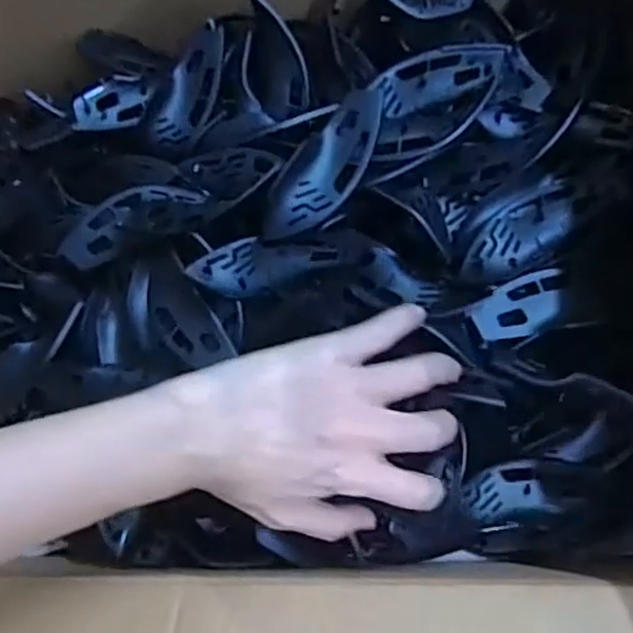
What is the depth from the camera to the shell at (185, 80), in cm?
44.6
